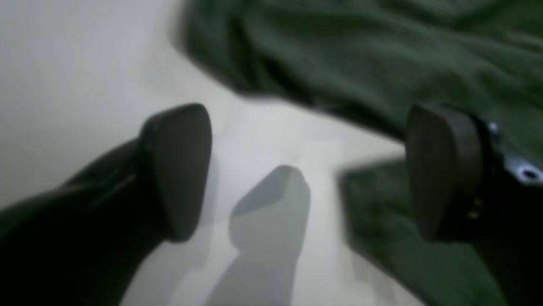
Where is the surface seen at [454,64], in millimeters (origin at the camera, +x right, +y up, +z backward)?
(116, 56, -190)

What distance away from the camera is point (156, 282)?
136 mm

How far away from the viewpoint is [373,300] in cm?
16.5

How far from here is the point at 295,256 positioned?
0.154 meters

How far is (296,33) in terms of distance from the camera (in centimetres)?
16.5

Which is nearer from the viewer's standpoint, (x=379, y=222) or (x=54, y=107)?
(x=54, y=107)

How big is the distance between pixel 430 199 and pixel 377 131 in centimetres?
10.1

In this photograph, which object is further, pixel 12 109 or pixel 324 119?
pixel 324 119

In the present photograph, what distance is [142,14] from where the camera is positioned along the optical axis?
0.149 metres

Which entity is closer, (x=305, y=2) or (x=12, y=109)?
(x=12, y=109)

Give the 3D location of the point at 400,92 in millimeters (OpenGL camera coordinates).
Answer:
(74, 35, -179)

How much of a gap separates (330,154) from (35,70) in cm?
12.8

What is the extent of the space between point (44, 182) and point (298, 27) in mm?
127

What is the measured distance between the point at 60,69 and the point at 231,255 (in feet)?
0.333

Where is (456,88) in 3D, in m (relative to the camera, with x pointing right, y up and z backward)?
(0.116, 0.041, -0.188)

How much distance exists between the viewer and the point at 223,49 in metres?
0.153

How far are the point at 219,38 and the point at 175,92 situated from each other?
32mm

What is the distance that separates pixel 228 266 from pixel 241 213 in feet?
0.075

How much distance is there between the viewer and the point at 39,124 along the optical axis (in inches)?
5.23

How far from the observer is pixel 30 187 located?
0.423ft

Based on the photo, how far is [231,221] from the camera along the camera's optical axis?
0.148 metres
